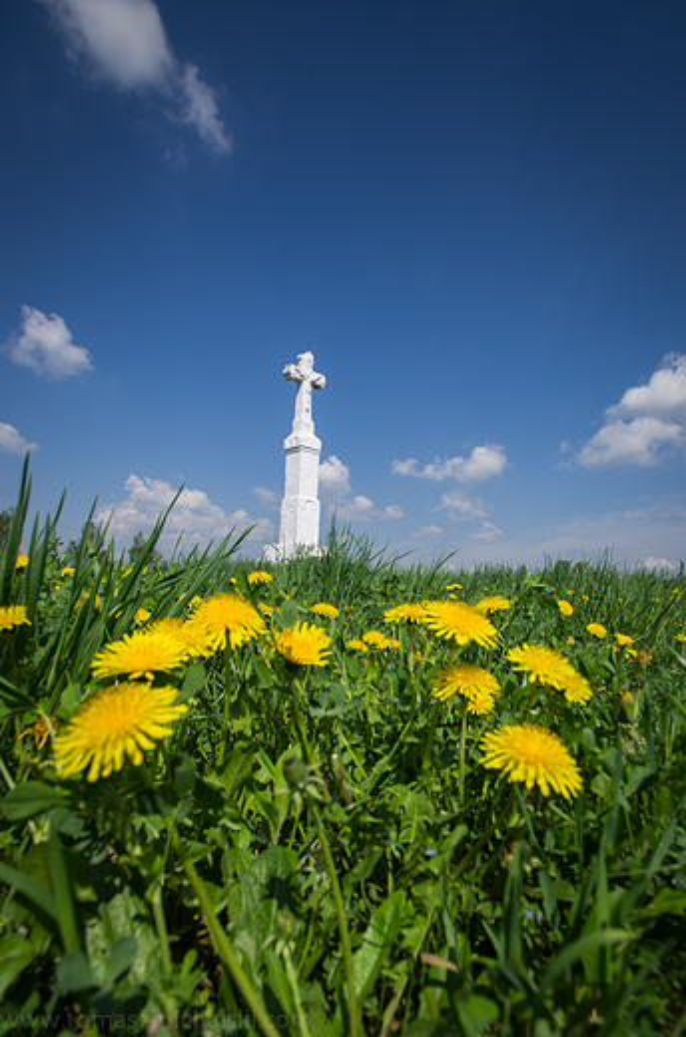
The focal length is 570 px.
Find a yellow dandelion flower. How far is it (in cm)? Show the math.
Position in the image: (116, 728)
Edges: (56, 762), (176, 692)
Size in the image = √((176 − 56)² + (762 − 692)²) = 139 px
Actual size ≈ 4.6 cm
Depth = focal length × actual size / size in the image = 570 × 4.6 / 139 = 18.9 cm
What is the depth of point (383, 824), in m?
0.23
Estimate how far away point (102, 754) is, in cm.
18.3
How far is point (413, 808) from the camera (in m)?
0.24
